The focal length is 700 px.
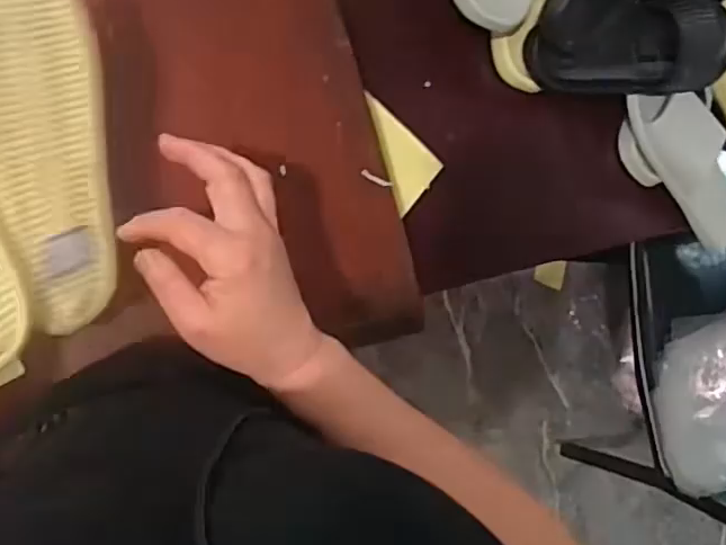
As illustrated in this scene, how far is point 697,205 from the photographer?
2.645 ft

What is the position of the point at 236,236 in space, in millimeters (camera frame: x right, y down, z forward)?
(-68, -20, 375)

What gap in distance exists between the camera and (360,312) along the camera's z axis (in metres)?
0.610

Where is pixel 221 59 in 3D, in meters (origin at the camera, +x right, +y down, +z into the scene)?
(-0.110, -0.183, 0.559)

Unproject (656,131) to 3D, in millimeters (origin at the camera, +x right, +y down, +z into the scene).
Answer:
(358, -181, 777)

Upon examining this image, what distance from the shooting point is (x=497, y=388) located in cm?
171.3

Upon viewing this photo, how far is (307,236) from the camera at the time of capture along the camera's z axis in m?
0.592

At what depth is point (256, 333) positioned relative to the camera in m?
0.373

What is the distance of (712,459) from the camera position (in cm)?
128.1

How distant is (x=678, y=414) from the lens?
1.283 metres

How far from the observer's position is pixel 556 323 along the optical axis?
5.864ft

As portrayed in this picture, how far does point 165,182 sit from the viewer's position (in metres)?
0.541
